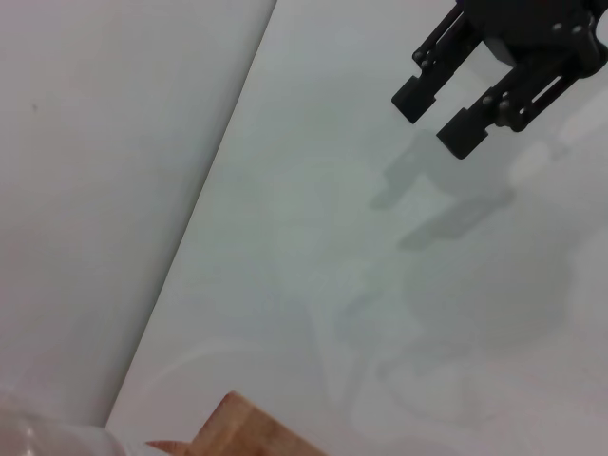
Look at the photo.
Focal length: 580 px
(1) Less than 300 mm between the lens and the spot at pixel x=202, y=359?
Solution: no
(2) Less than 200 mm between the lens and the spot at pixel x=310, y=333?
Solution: no
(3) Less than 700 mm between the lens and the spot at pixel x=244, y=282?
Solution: yes
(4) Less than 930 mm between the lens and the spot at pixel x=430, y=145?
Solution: yes
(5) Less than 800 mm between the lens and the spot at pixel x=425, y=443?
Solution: yes
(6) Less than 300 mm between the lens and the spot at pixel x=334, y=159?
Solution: no
